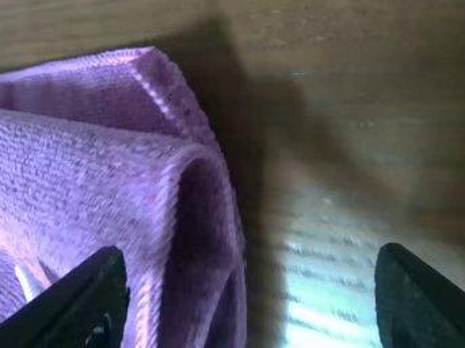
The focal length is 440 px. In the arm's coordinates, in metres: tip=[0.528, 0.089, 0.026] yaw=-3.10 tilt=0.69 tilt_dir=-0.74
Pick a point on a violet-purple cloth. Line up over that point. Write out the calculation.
Violet-purple cloth: pixel (46, 161)
Spot straight below the gripper: (305, 245)
Gap right in the picture ≈ -0.075 m
Gap up in the picture ≈ 0.022 m
Picture right, in the arm's axes = (cos(yaw), sin(yaw)) = (cos(-3.10), sin(-3.10)) = (-0.999, -0.042)
Picture up, in the arm's axes = (-sin(yaw), cos(yaw)) = (0.042, -0.999)
Move = gap right · picture right + gap up · picture up = -0.075 · (-0.999, -0.042) + 0.022 · (0.042, -0.999) = (0.076, -0.019) m
New position = tip + move = (0.528, 0.089) + (0.076, -0.019) = (0.604, 0.070) m
Distance to move = √(0.076² + (-0.019)²) = 0.078 m
Lined up before the move (within 0.02 m)? 0.078 ≥ 0.02, so no
